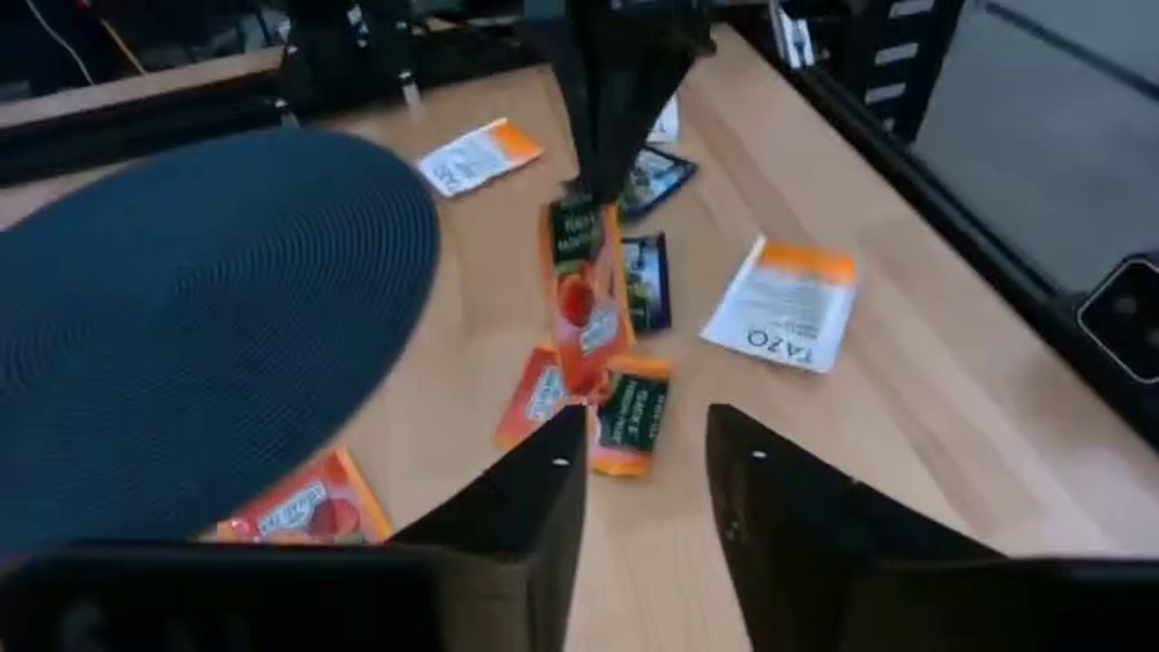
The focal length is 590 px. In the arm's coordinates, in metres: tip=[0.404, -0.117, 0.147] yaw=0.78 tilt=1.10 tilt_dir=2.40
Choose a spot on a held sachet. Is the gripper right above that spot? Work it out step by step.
Held sachet: at (580, 297)
Where the gripper would land: below the image
Error right in the image ≈ -0.020 m
Error up in the image ≈ 0.116 m
Image right, in the arm's axes = (cos(yaw), sin(yaw)) = (cos(0.78), sin(0.78)) = (0.711, 0.703)
Image up, in the arm's axes = (-sin(yaw), cos(yaw)) = (-0.703, 0.711)
Move = error right * image right + error up * image up = -0.020 * (0.711, 0.703) + 0.116 * (-0.703, 0.711) = (-0.096, 0.068) m
Goal = tip + move = (0.404, -0.117) + (-0.096, 0.068) = (0.308, -0.049) m
Distance to move = sqrt((-0.096)^2 + 0.068^2) = 0.118 m
Lined up (within 0.02 m)? 0.118 >= 0.02, so no
